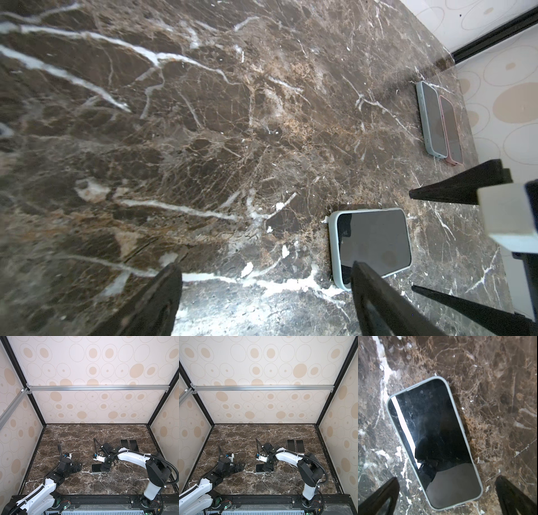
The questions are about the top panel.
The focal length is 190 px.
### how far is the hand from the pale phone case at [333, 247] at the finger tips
approx. 0.130 m

